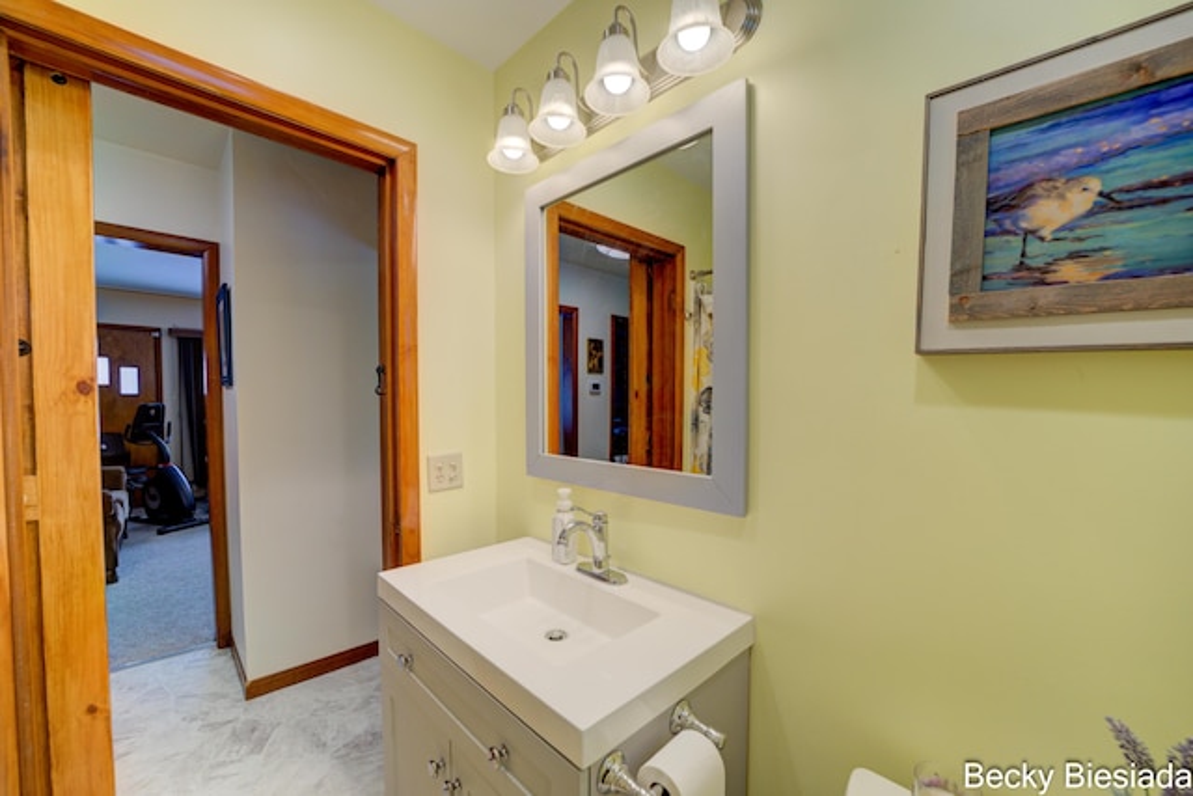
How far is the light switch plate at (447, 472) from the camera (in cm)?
149.8
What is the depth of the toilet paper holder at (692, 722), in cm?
79.2
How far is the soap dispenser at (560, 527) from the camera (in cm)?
126.3
